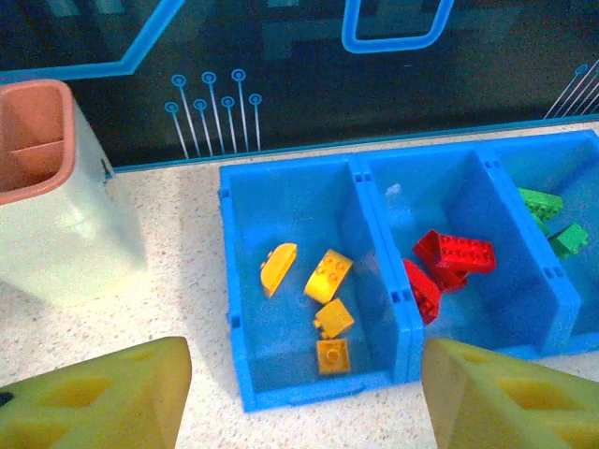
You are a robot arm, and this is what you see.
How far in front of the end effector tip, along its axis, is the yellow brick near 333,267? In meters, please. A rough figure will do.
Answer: 0.28 m more.
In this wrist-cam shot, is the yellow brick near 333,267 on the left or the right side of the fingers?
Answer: I'm going with right.
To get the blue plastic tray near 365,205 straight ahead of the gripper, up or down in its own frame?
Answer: It's down in the gripper's frame.
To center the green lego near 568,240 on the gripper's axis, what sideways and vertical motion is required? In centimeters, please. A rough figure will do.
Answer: To line the gripper up with the green lego near 568,240 in its own frame, it should move 29 cm to the right and 12 cm down.
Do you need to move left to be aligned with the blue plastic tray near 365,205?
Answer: no
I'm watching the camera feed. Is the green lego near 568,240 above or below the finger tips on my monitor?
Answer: The green lego near 568,240 appears above the finger tips in the shot.
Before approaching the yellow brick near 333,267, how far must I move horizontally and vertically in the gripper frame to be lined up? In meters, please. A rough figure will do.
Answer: Move 0.03 m to the right and 0.16 m down.
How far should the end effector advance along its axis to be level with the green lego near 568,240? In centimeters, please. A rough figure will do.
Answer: Roughly 28 cm ahead of the tips.
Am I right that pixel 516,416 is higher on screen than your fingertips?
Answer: No.
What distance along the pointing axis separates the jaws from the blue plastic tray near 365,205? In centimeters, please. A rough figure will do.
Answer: 28 cm ahead.
